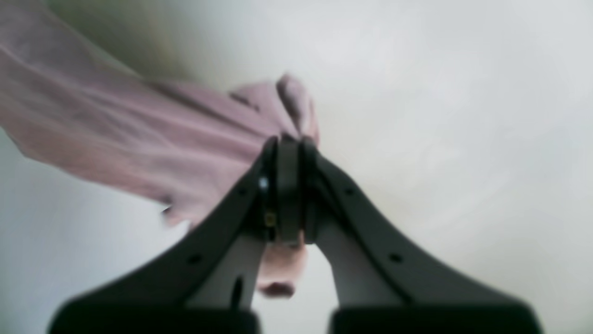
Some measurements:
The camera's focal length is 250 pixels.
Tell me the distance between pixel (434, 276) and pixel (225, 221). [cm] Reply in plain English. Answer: The Euclidean distance from pixel (434, 276) to pixel (225, 221) measures 5.3 cm.
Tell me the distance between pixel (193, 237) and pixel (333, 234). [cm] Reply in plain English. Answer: The Euclidean distance from pixel (193, 237) to pixel (333, 234) measures 4.2 cm.
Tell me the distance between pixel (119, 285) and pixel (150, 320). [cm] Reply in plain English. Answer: The Euclidean distance from pixel (119, 285) to pixel (150, 320) measures 1.9 cm.
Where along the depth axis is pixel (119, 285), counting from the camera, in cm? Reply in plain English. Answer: From the viewpoint of this photo, pixel (119, 285) is 5.1 cm away.
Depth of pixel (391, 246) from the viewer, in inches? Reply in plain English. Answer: Pixel (391, 246) lies at roughly 2.4 in from the camera.
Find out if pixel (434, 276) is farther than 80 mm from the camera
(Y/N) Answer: N
